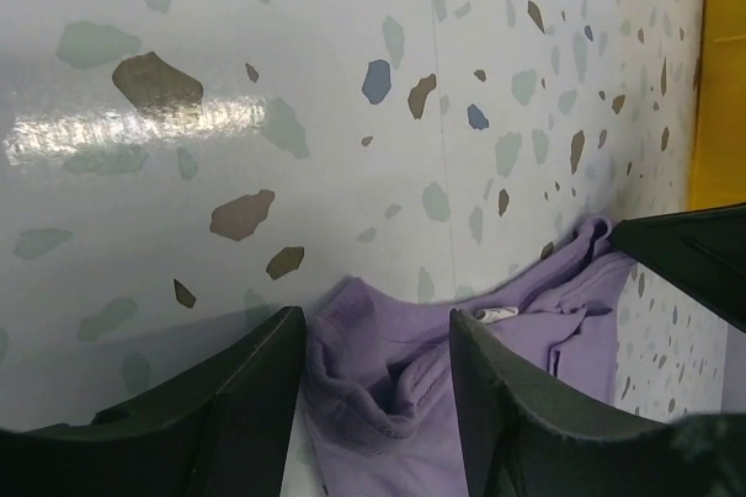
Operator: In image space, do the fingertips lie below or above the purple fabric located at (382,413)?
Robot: Above
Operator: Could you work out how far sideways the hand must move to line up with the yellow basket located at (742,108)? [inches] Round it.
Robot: Right 11 in
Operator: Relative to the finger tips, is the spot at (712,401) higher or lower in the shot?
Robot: Lower
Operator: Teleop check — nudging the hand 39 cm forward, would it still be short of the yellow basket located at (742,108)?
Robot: No
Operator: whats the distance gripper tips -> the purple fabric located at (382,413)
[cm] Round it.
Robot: 3 cm
